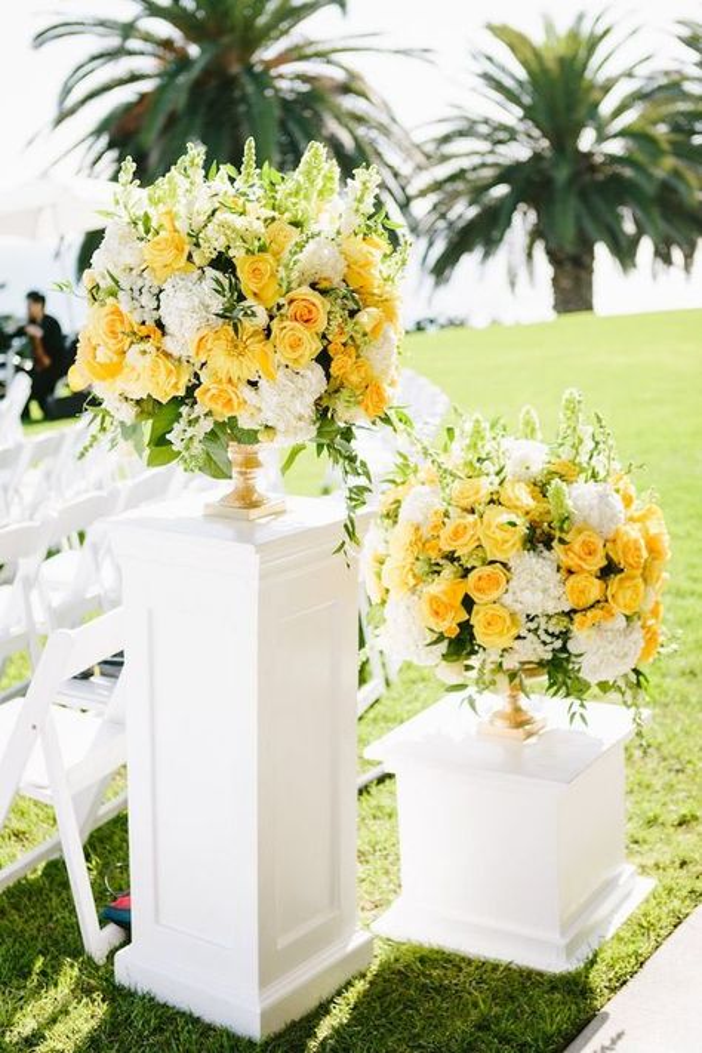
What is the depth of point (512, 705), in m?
4.191
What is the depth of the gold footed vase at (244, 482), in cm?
369.1
